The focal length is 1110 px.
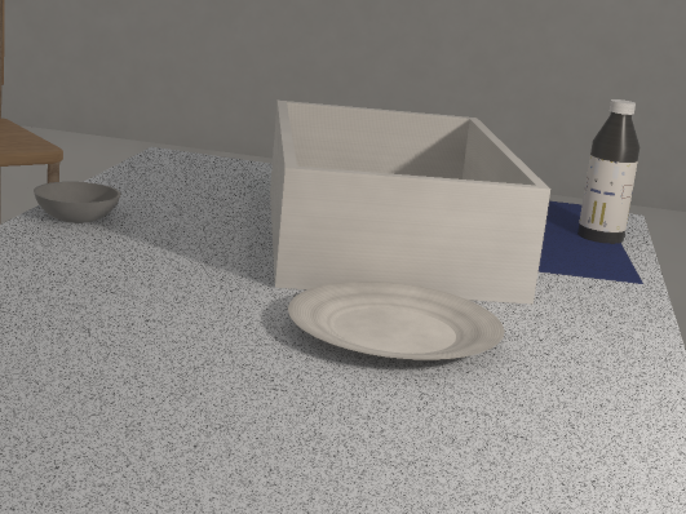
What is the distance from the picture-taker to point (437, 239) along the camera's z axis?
3.564ft

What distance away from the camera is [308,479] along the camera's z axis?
0.732 meters

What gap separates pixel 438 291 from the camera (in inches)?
42.41

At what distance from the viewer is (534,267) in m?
1.103

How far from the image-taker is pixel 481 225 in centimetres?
108.5

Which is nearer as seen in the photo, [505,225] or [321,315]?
[321,315]

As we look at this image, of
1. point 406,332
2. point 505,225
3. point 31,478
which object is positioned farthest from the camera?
point 505,225

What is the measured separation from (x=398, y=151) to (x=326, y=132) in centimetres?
9.7

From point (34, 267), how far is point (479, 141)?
1.849ft

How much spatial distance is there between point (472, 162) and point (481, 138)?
1.98 inches

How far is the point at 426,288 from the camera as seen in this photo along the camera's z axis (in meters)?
1.081

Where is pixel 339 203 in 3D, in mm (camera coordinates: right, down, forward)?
(-4, -52, 1068)

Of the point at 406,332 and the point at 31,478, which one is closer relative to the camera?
the point at 31,478

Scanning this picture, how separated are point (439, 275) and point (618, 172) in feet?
1.182

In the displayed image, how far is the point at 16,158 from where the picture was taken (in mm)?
2613

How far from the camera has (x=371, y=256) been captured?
108.6 centimetres

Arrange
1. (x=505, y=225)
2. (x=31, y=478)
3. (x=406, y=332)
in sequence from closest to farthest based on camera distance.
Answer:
(x=31, y=478)
(x=406, y=332)
(x=505, y=225)

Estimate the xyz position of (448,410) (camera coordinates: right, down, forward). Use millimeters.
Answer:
(82, 118, 855)

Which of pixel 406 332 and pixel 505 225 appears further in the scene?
pixel 505 225

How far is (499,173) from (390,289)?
249 mm

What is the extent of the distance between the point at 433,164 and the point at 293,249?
416 mm

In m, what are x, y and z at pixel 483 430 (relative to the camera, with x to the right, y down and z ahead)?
(0.105, 0.130, 0.826)

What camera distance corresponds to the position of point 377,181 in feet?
3.490
